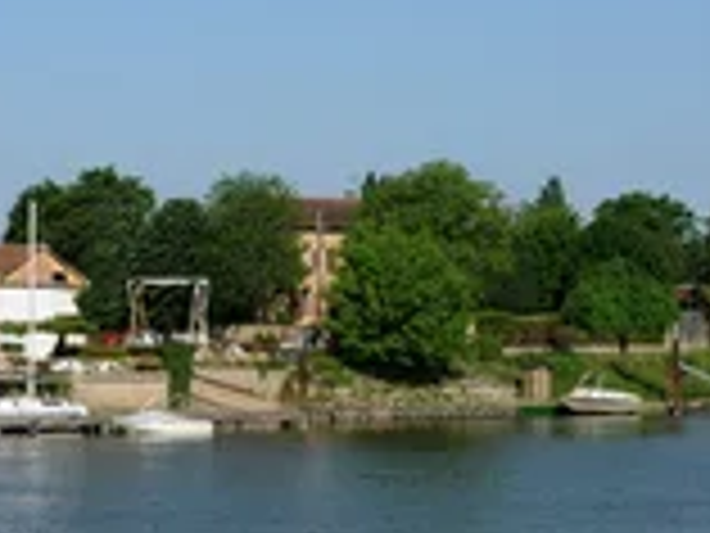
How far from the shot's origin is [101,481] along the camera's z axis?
73.3m

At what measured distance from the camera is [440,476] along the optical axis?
2946 inches

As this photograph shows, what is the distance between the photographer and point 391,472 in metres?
76.0

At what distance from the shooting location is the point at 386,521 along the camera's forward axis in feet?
203

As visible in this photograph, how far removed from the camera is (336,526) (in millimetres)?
60969

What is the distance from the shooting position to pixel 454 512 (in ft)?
211

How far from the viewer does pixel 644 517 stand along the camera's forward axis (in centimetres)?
6337

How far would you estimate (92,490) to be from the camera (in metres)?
70.3
